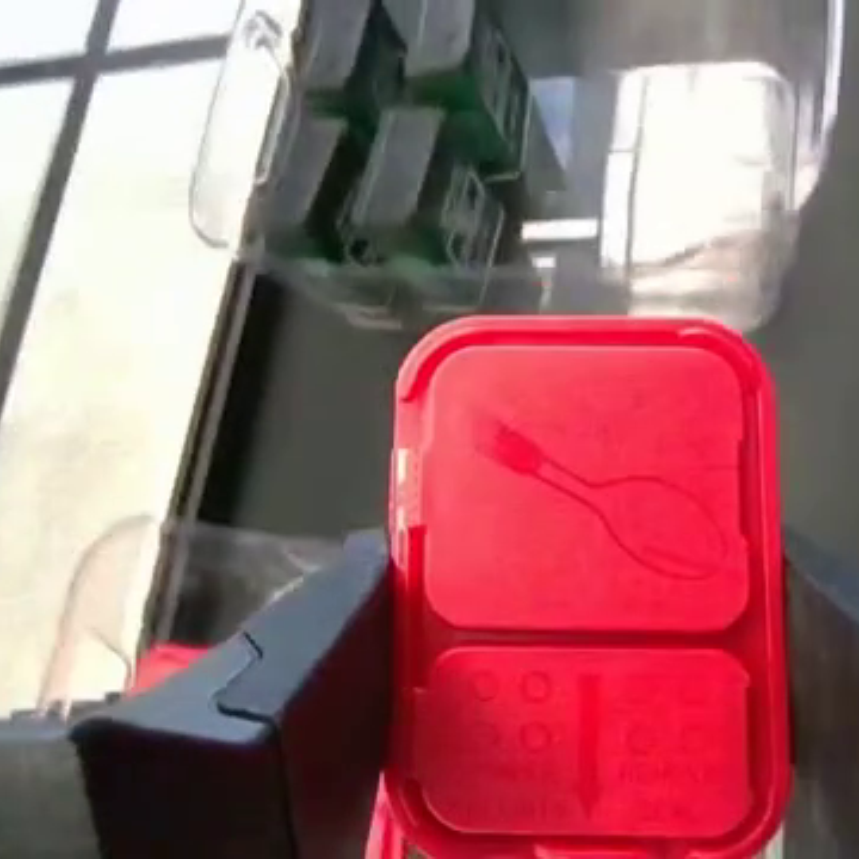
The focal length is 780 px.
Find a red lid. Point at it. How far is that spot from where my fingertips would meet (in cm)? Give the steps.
Where the fingertips would meet: pixel (572, 573), depth ~ 11.0 cm
Red lid: pixel (592, 740), depth ~ 8.6 cm
Forward = object depth - fingertip depth = 8.6 - 11.0 = -2.4 cm
Right of the fingertips ~ 0.0 cm
Down from the fingertips ~ 1.5 cm
Distance = sqrt(forward**2 + right**2 + down**2) = sqrt((-2.4)**2 + 0.0**2 + 1.5**2) = 2.8 cm
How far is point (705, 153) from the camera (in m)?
0.379
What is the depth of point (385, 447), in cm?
39.5
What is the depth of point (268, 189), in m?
0.364
